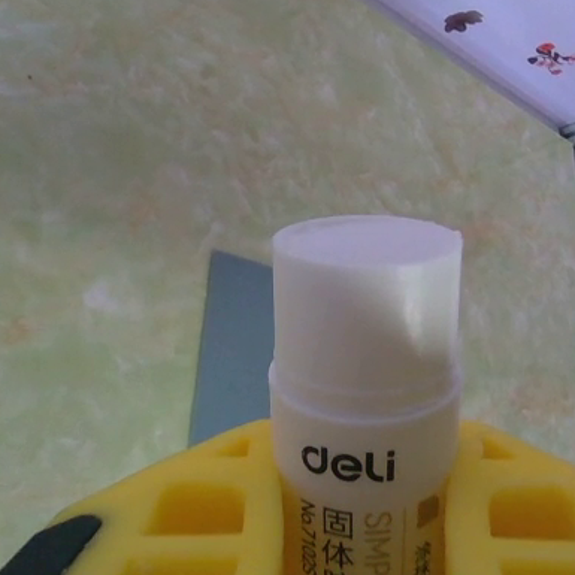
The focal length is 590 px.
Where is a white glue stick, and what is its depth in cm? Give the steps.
Location: (365, 375)
Edge pixels: (270, 405), (457, 407)
Size in pixels = √((457 − 270)² + (407 − 405)²) = 187 px
True size ≈ 2.2 cm
Depth = focal length × true size / size in pixels = 590 × 2.2 / 187 = 6.9 cm
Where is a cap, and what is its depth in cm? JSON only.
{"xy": [365, 283], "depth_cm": 6.1}
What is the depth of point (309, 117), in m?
0.452
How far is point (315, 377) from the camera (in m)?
0.065
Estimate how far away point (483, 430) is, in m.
0.084
